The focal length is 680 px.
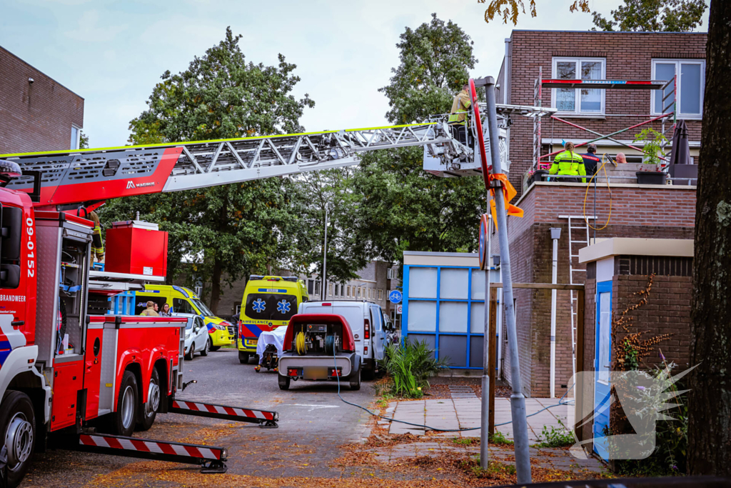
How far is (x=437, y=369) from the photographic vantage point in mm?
15344

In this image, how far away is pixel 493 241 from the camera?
20.8 meters

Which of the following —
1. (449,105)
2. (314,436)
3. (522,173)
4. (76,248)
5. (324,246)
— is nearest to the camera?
(76,248)

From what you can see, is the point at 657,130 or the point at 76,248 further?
the point at 657,130

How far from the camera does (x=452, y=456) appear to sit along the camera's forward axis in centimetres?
761

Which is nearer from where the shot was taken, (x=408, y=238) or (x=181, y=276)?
(x=408, y=238)

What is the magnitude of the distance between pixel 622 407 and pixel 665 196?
7.47 m

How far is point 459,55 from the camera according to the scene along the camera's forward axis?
113ft

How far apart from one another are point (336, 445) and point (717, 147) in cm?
599

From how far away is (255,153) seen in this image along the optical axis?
12.6 meters

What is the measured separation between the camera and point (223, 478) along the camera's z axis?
21.8 feet

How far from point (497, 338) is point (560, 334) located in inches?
191

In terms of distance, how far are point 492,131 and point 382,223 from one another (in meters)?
25.8

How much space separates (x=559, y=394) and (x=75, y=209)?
912 cm

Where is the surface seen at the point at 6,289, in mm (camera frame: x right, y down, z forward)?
(-3012, 383, 5684)

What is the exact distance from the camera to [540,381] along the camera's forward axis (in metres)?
13.0

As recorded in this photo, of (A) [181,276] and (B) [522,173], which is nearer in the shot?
(B) [522,173]

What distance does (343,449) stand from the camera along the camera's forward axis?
26.9 ft

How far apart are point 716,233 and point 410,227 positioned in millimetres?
26847

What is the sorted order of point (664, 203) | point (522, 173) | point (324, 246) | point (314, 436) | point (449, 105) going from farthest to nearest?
point (324, 246), point (449, 105), point (522, 173), point (664, 203), point (314, 436)

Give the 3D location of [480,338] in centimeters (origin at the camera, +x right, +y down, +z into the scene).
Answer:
(290, 237, 1705)

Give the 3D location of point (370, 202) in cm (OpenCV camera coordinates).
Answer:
(25, -193, 3155)

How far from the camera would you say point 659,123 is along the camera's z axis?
19.2 meters
